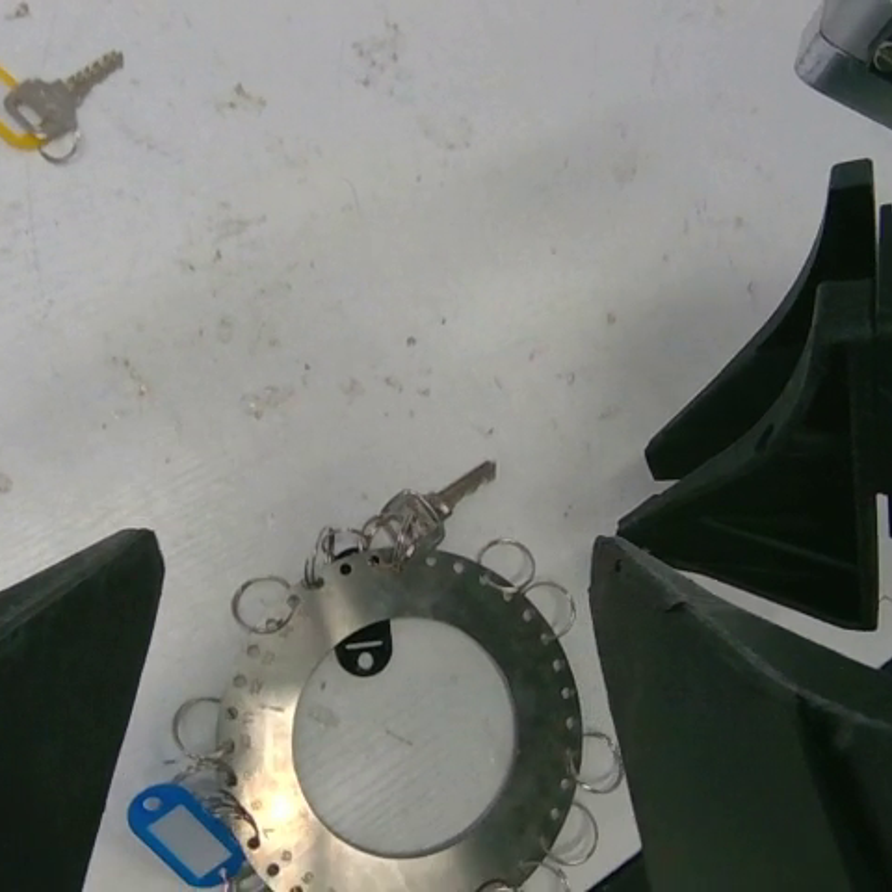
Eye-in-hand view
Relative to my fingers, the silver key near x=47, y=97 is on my left.
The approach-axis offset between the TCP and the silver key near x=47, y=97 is 0.234 m.
